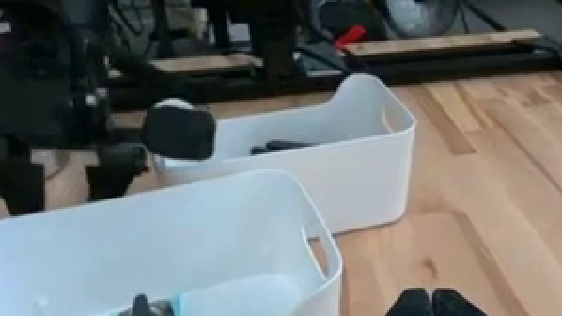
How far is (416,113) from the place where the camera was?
67.1cm

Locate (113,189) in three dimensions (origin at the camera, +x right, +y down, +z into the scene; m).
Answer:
(-0.111, 0.022, 0.439)

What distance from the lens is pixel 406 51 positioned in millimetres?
812

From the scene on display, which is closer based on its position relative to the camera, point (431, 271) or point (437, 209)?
point (431, 271)

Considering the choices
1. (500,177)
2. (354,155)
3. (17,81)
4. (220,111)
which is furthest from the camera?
(220,111)

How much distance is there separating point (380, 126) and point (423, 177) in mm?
61

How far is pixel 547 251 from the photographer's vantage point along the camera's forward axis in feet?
1.40

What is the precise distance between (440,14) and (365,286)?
3190 mm

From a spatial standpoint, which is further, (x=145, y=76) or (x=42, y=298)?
(x=145, y=76)

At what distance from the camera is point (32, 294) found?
0.40 metres

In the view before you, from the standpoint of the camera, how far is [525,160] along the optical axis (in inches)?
21.79

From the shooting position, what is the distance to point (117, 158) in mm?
421

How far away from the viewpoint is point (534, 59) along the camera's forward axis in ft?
2.48

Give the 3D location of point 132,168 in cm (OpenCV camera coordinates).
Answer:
(-9.6, 0.8, 42.8)

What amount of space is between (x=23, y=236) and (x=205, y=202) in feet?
0.35

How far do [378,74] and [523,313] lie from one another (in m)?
0.43

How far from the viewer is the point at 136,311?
1.197 ft

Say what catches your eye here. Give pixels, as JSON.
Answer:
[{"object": "black stapler", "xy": [279, 149]}]
